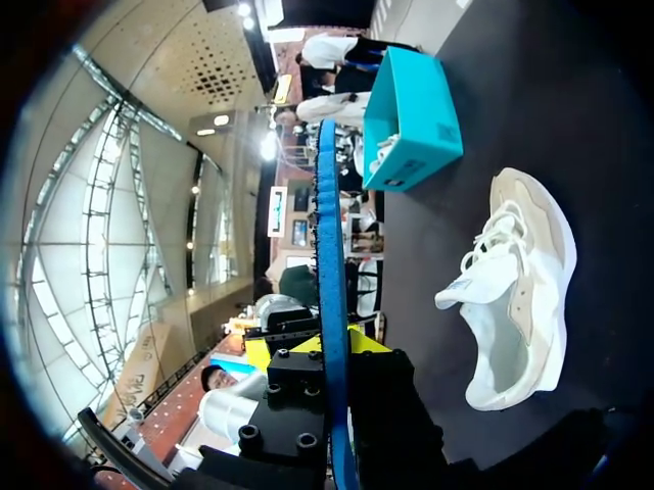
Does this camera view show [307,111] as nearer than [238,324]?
Yes

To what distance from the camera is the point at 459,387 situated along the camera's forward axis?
0.32m

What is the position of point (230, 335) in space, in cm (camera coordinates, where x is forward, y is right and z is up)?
(474.3, -287.3, -218.5)

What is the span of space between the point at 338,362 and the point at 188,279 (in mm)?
6265

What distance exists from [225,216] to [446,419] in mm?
6482

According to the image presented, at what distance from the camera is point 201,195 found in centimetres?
507.8

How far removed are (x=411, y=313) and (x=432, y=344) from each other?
15.7 cm

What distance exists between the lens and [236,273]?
6.08 m

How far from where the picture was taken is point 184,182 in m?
4.45

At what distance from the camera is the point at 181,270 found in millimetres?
4387

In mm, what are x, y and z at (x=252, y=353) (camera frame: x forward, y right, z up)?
(184, -88, -102)

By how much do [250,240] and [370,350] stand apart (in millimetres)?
6492

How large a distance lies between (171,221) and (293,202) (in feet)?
10.99

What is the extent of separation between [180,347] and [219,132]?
18.971 ft

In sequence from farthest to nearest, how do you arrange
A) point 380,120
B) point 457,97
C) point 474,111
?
point 380,120 → point 457,97 → point 474,111

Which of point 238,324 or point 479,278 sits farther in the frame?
point 238,324

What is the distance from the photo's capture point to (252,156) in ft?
17.08

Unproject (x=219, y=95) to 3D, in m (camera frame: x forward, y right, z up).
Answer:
(3.903, -3.249, 4.143)

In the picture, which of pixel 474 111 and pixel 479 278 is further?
pixel 474 111

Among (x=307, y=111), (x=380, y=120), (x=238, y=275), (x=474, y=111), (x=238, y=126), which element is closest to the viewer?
(x=474, y=111)

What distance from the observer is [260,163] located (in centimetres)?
535.2

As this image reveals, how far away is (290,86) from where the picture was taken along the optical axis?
165.36 inches

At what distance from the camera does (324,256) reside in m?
0.07
